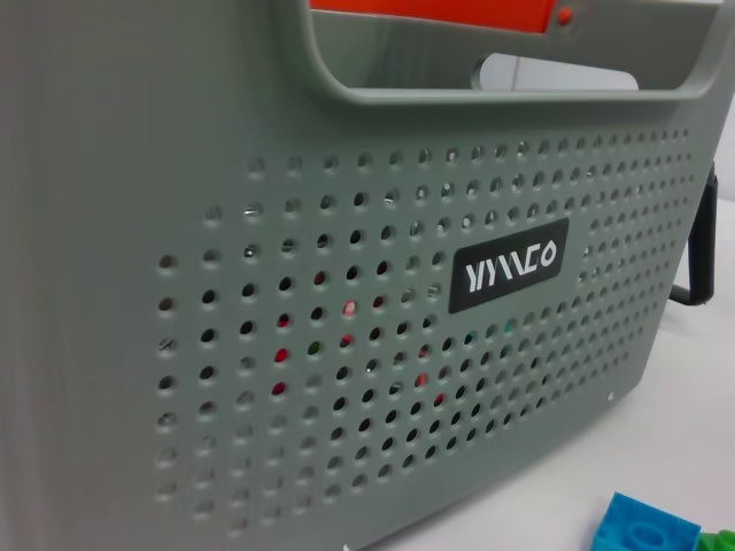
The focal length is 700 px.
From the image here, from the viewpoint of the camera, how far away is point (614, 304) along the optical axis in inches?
11.51

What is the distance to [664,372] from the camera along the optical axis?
397 mm

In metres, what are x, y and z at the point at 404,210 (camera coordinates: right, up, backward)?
(0.012, 0.019, -0.189)

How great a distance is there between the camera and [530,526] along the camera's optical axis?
267mm

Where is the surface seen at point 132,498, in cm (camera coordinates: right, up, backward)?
(-5.5, -5.3, -17.0)

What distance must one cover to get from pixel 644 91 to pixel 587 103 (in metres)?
0.039

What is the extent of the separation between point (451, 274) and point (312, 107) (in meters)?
0.075

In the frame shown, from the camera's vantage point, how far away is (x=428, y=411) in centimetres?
22.7

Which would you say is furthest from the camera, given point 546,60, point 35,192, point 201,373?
point 546,60

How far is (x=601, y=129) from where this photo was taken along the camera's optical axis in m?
0.234

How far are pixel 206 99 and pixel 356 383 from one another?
3.71 inches

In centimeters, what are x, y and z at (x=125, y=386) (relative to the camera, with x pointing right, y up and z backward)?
(-5.3, -2.4, -15.8)

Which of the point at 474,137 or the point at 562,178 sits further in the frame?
the point at 562,178

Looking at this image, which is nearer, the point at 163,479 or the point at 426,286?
the point at 163,479

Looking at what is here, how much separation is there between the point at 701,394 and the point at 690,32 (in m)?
0.186

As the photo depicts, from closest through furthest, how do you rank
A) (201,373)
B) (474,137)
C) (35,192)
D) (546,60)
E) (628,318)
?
(35,192) → (201,373) → (474,137) → (628,318) → (546,60)

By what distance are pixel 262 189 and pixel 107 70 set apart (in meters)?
0.043

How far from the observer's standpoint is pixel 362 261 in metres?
0.187

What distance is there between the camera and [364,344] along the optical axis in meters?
0.199

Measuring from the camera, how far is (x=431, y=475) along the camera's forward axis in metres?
0.242

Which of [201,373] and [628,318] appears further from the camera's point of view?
[628,318]

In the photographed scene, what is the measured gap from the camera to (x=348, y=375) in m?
0.200

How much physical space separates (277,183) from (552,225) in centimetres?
11.2
